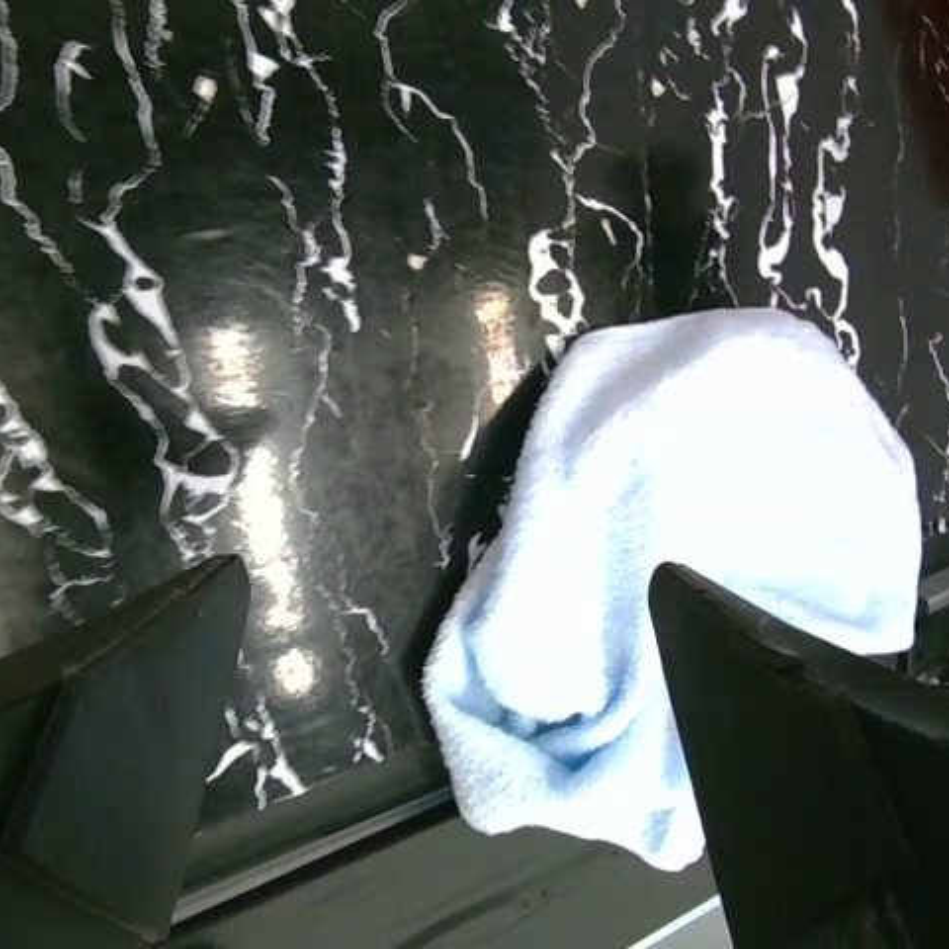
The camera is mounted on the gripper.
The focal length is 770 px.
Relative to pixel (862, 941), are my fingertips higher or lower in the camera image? higher
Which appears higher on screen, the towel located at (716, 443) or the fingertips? the towel located at (716, 443)
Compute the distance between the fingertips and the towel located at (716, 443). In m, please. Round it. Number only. 0.21
